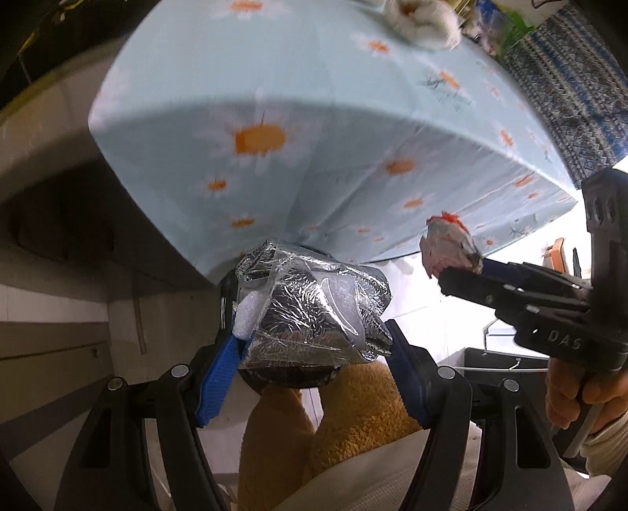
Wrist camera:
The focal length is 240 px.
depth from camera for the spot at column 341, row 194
Roughly 20.1 cm
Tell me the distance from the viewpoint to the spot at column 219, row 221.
Roughly 20.5 cm
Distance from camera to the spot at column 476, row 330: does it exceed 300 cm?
Nope
